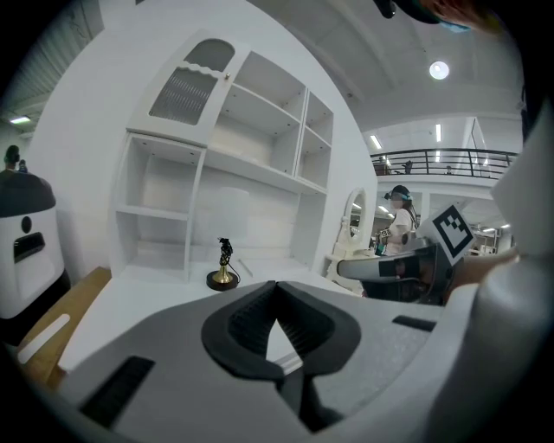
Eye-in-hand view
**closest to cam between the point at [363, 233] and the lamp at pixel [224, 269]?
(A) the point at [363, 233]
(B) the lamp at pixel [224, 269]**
(B)

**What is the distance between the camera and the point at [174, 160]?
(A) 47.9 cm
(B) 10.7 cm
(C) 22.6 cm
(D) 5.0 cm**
(A)

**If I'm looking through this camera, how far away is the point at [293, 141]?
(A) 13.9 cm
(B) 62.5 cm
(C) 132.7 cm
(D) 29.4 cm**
(B)

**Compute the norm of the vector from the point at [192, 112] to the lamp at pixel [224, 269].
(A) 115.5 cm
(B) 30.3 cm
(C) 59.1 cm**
(C)

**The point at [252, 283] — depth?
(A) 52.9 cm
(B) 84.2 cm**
(A)

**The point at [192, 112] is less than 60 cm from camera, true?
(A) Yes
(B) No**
(A)

